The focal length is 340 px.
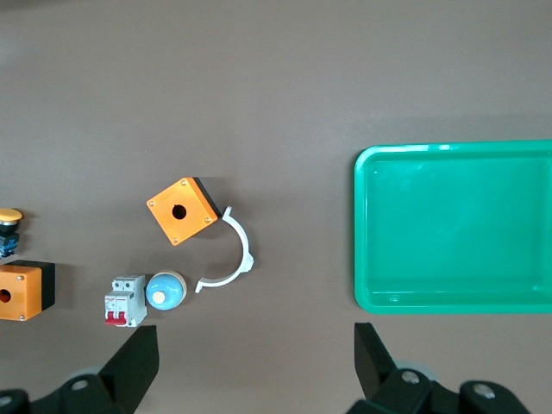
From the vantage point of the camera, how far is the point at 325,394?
574mm

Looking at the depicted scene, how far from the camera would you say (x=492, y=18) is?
49.0cm

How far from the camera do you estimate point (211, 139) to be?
53.5cm

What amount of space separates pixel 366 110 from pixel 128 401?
0.49 m

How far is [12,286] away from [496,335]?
778 millimetres

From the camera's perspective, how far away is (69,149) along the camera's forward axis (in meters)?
0.55

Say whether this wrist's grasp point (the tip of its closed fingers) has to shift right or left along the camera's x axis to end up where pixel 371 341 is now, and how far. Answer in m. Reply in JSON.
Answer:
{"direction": "right", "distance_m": 0.047}

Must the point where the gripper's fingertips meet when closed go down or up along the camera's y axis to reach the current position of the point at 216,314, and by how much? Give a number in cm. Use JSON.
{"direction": "down", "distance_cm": 12.1}

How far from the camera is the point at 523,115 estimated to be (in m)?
0.50

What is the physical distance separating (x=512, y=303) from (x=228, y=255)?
1.491 ft

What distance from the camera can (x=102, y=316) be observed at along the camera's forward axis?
1.908 feet

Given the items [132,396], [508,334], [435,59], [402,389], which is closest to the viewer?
[402,389]

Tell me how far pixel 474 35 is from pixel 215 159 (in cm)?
43.7

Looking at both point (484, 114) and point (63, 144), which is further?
point (63, 144)

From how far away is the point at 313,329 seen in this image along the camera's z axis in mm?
562

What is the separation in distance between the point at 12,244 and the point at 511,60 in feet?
2.81

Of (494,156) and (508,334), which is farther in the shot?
(508,334)

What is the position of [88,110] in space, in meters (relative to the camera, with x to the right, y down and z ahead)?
(-0.310, -0.160, 0.541)

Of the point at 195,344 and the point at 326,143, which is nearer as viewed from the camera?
the point at 326,143

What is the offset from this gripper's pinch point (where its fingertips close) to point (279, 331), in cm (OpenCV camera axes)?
(1.2, 15.0, 40.2)

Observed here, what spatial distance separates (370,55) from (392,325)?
434mm

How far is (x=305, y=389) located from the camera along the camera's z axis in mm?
575

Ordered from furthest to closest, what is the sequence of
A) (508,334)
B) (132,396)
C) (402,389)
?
(508,334), (132,396), (402,389)

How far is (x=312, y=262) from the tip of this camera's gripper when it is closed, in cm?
39.2

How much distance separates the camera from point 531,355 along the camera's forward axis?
54.5 centimetres

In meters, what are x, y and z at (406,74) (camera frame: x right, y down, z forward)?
(0.196, -0.204, 0.506)

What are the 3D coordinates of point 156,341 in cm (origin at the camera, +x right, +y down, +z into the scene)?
(-5.5, 6.0, 14.9)
